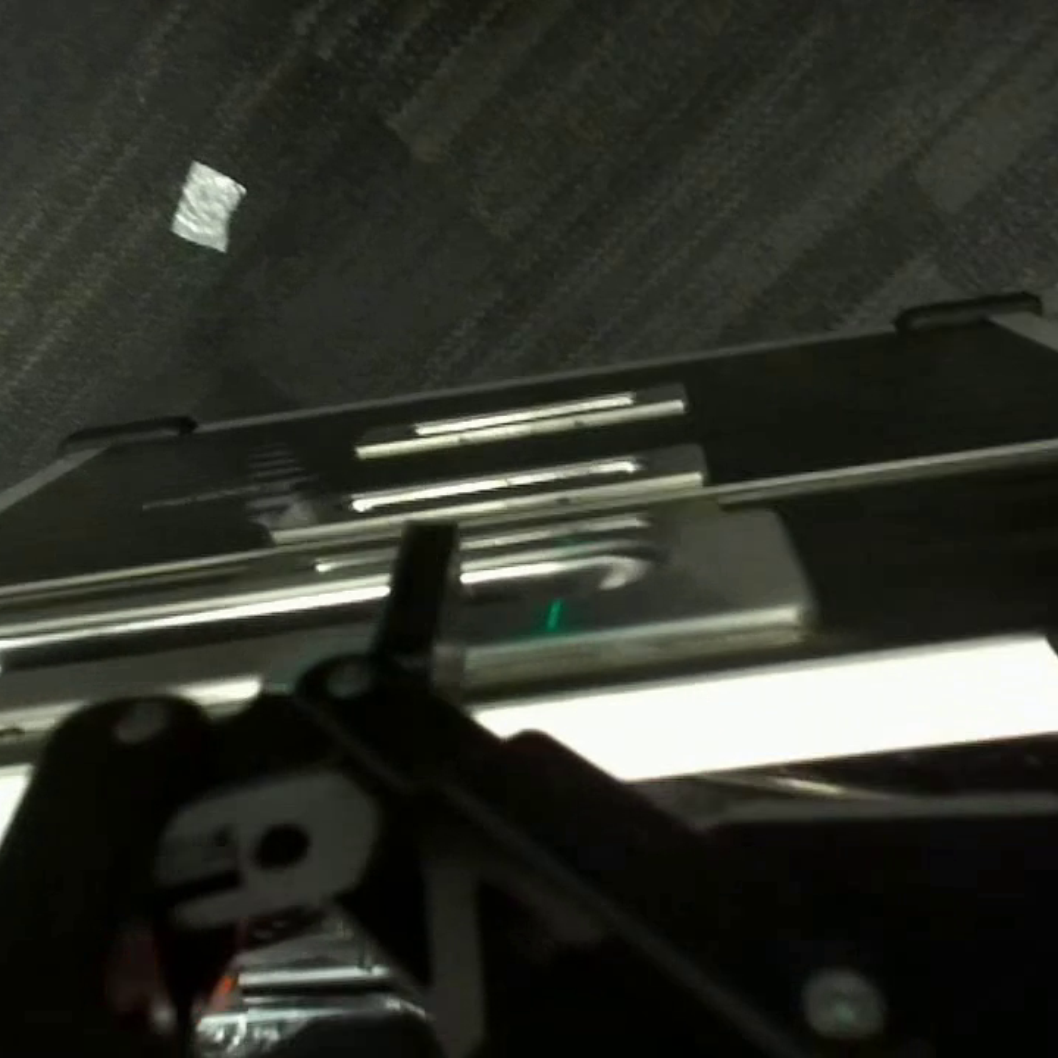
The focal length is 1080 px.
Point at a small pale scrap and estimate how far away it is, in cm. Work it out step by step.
Pixel: (212, 193)
Endpoints: (197, 243), (219, 172)
Apparent size = sqrt((219 - 197)**2 + (243 - 172)**2) = 74 px
Actual size ~ 6.7 cm
Depth = focal length * actual size / apparent size = 1080 * 6.7 / 74 = 97.8 cm
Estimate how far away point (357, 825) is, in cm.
10.3
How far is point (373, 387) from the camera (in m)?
1.015
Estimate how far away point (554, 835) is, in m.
0.084
